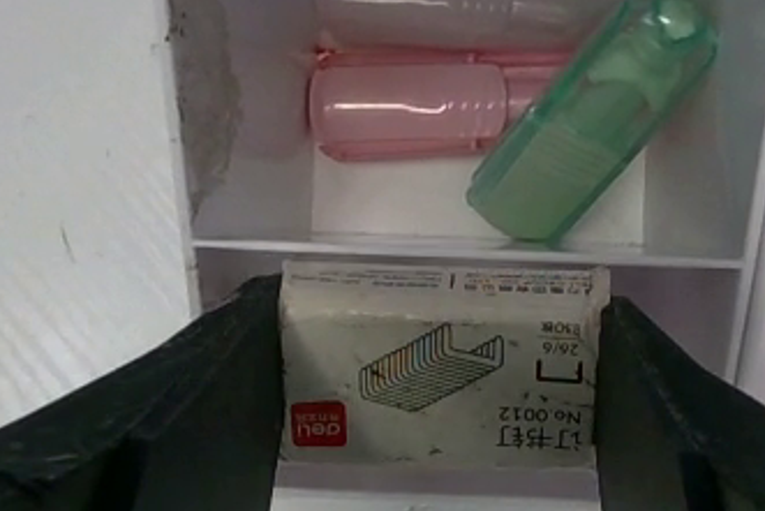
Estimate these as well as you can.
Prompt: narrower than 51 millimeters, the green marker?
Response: yes

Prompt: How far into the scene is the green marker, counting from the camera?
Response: Around 180 millimeters.

